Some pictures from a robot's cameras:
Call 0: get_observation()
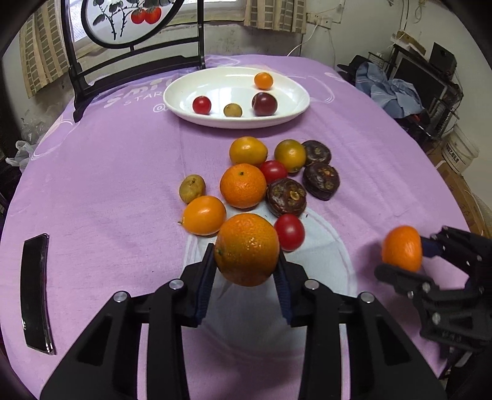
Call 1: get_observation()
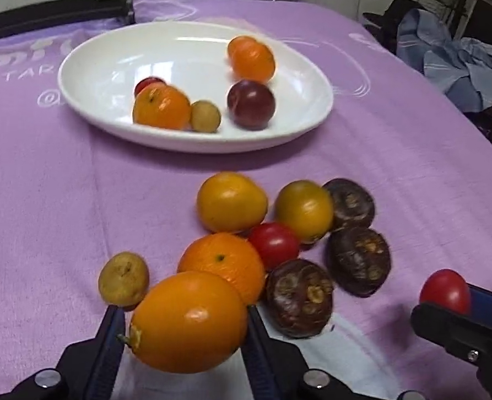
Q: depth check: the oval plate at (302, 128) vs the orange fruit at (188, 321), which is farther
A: oval plate
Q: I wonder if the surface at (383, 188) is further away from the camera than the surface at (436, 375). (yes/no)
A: yes
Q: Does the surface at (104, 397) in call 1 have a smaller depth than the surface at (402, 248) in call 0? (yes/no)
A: yes
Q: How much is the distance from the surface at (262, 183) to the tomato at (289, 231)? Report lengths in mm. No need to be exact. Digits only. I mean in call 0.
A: 52
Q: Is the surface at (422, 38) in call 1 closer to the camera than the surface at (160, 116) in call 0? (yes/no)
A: no
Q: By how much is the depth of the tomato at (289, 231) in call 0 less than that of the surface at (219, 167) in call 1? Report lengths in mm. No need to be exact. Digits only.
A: 99
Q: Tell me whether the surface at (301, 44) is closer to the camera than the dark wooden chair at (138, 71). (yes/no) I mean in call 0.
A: no
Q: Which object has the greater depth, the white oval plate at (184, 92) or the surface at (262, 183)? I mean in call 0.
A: white oval plate at (184, 92)
